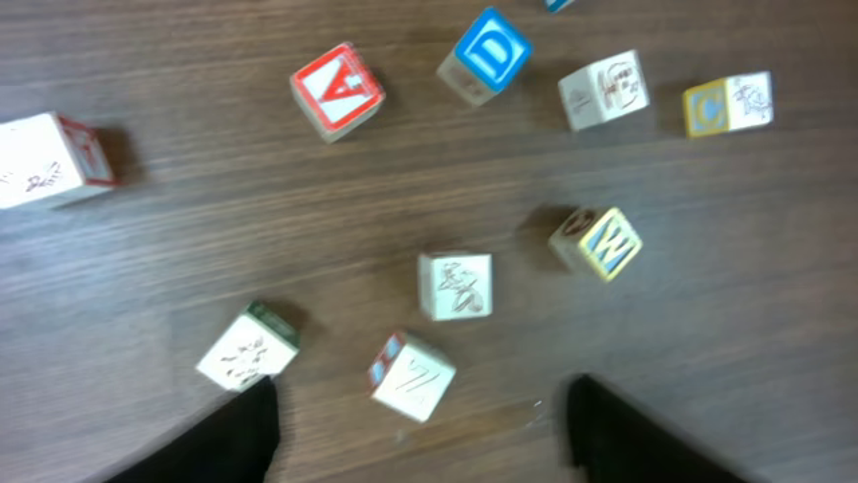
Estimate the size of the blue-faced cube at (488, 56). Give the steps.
Physical span: about 4.1 cm
Edges: (458, 94), (513, 26)
Span in the image = sqrt((513 - 458)^2 + (94 - 26)^2) = 87 px
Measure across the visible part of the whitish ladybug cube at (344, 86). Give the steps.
Physical span: about 3.4 cm
Edges: (306, 113), (368, 70)
Span in the image = sqrt((368 - 306)^2 + (113 - 70)^2) = 75 px
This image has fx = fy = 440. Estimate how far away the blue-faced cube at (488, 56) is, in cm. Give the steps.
Distance from the camera = focal length * physical span / span in the image = 440 * 4.1 / 87 = 20.7 cm
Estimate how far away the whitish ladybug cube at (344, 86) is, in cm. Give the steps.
Distance from the camera = focal length * physical span / span in the image = 440 * 3.4 / 75 = 19.9 cm
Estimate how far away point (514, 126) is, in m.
0.24
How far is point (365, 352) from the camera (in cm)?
23.3
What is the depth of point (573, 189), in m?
0.26
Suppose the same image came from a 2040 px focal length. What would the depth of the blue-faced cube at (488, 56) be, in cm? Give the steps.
Distance from the camera = focal length * physical span / span in the image = 2040 * 4.1 / 87 = 96.1 cm
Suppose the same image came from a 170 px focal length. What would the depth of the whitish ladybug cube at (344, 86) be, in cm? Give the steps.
Distance from the camera = focal length * physical span / span in the image = 170 * 3.4 / 75 = 7.7 cm
